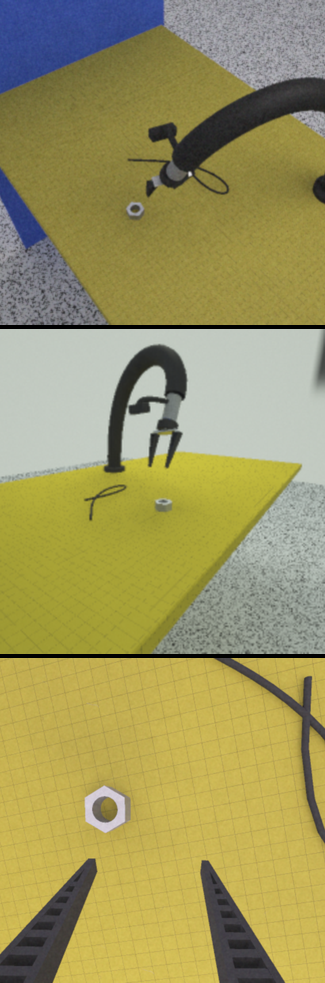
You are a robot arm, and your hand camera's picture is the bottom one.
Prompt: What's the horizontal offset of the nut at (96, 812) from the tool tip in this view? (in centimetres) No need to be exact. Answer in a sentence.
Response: The lateral shift required before the jaws line up with the nut at (96, 812) is 6cm left.

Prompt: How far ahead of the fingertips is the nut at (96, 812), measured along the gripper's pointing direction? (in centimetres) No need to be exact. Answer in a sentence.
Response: The forward distance from the fingertips along the gripper's axis to the nut at (96, 812) is 9cm.

